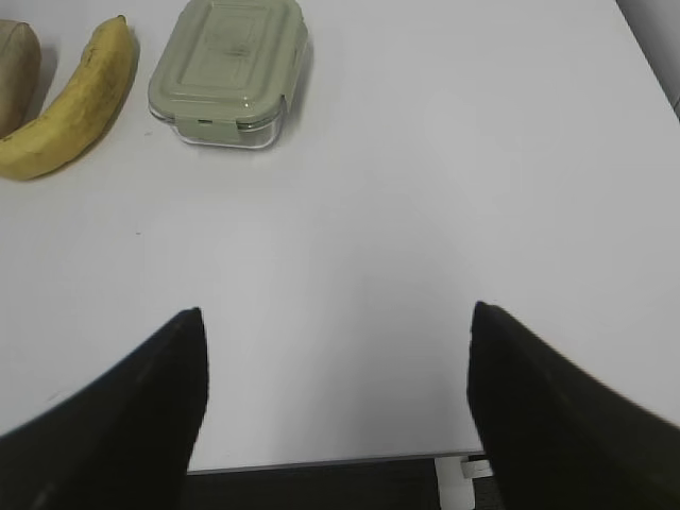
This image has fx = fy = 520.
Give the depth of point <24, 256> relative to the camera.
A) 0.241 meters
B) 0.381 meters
B) 0.381 meters
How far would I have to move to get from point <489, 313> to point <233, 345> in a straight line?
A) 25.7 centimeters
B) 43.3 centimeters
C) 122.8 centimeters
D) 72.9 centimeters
A) 25.7 centimeters
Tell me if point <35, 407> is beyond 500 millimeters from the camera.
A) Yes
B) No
B) No
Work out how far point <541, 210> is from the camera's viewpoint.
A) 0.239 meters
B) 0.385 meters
B) 0.385 meters
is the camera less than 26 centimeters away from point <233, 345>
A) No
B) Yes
A) No
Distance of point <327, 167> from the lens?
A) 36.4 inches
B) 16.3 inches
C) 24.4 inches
B) 16.3 inches
